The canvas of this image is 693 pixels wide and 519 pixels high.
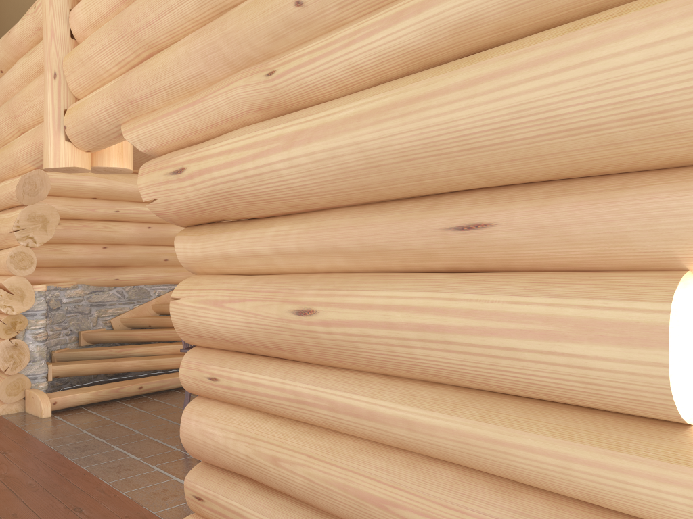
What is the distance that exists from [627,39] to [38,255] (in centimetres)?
843

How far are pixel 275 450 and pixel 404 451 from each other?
76 centimetres

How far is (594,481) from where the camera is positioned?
1.82m

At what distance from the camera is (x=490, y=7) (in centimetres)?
213

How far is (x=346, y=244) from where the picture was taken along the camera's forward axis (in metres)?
2.75

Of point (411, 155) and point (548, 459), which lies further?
point (411, 155)

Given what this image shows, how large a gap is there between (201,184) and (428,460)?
1982 millimetres

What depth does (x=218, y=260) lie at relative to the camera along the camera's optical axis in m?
3.59

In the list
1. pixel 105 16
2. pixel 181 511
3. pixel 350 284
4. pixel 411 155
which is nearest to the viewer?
pixel 411 155

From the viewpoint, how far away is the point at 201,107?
3589 millimetres

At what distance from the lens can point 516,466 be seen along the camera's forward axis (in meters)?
2.02

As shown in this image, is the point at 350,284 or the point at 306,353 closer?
the point at 350,284

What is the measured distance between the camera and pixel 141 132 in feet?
13.8

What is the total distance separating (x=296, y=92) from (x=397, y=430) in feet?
5.53

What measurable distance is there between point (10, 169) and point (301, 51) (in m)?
5.19

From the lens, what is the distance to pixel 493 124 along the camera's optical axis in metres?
2.03

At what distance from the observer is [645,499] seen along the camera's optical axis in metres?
1.71

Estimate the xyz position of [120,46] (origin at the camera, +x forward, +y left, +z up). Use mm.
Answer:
(4469, 1681, 1585)

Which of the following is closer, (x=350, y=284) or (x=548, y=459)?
(x=548, y=459)

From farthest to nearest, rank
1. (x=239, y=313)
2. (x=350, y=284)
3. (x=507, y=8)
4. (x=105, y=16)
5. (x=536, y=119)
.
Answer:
(x=105, y=16), (x=239, y=313), (x=350, y=284), (x=507, y=8), (x=536, y=119)

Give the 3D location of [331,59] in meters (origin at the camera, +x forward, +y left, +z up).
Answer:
(2.74, 0.07, 0.92)

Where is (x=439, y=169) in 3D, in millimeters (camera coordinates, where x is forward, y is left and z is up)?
(2275, -353, 343)

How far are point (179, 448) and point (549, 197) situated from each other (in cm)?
463
